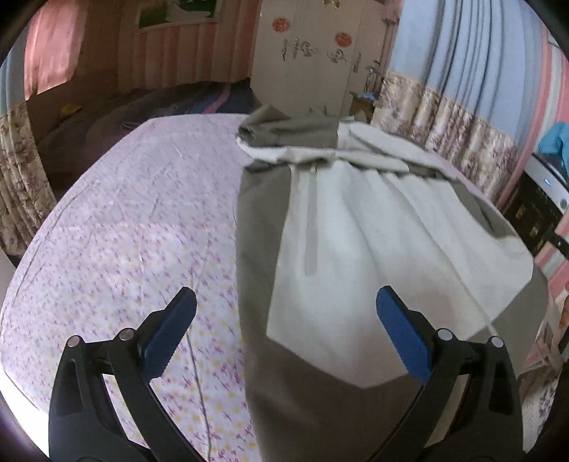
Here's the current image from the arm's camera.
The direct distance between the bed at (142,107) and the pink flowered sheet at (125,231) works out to 70.5 inches.
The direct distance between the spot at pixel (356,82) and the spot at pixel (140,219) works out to 117.7 inches.
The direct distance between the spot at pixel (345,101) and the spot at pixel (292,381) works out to 120.1 inches.
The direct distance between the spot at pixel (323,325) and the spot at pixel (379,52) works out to 127.0 inches.
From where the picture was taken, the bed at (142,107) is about 52.0 inches away.
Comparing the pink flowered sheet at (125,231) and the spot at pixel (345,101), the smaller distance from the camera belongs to the pink flowered sheet at (125,231).
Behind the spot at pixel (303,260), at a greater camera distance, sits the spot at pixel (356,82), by 82.6 inches.
